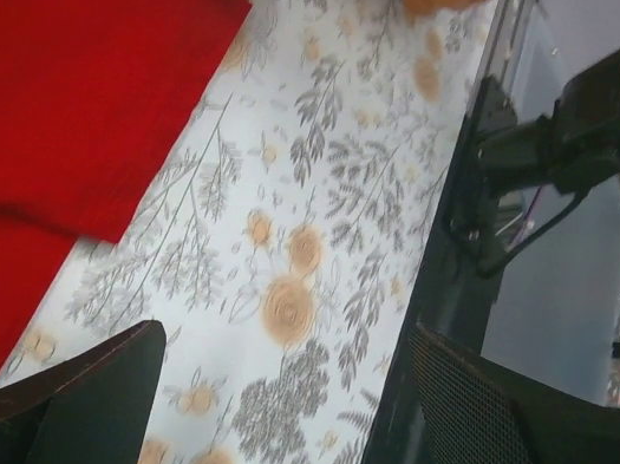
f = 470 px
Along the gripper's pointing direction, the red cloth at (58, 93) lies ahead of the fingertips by four inches.
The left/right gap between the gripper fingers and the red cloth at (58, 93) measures four inches to the left.
